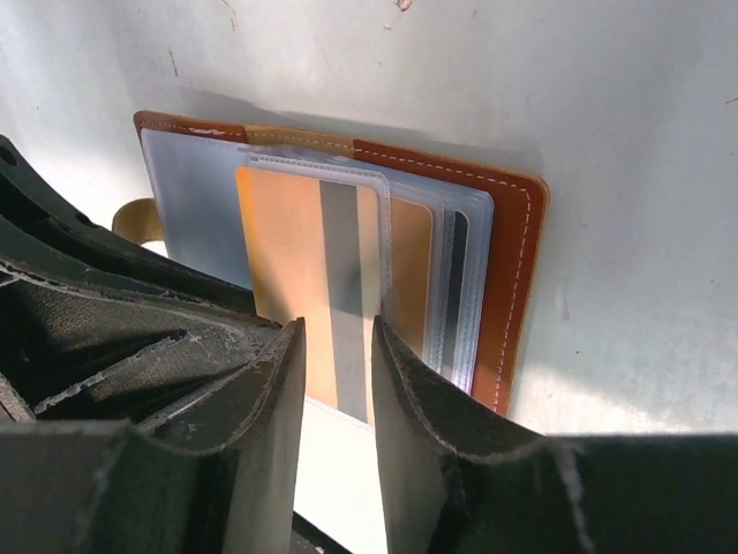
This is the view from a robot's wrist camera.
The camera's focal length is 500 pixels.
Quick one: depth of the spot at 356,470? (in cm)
That's 22.1 cm.
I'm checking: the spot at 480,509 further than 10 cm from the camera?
Nope
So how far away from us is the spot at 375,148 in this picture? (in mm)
The depth is 140 mm.
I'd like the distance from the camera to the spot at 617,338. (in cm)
About 12.2 cm.
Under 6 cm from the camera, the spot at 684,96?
Nope
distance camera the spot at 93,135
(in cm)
I'd say 24.8 cm.
